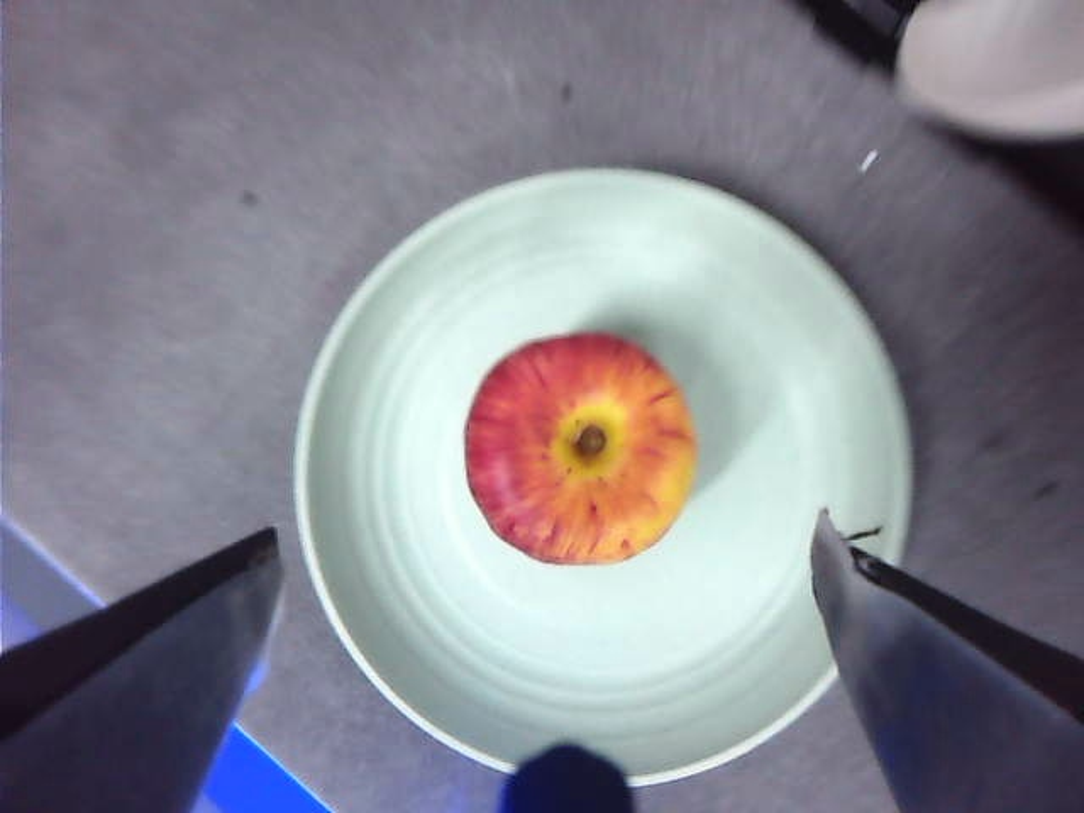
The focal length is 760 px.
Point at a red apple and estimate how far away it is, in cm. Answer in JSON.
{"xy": [581, 446], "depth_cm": 20.7}
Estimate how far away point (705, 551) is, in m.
0.270
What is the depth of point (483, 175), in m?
0.280
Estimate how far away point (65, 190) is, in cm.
28.9
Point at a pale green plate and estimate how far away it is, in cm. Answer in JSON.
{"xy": [425, 337], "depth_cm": 27.0}
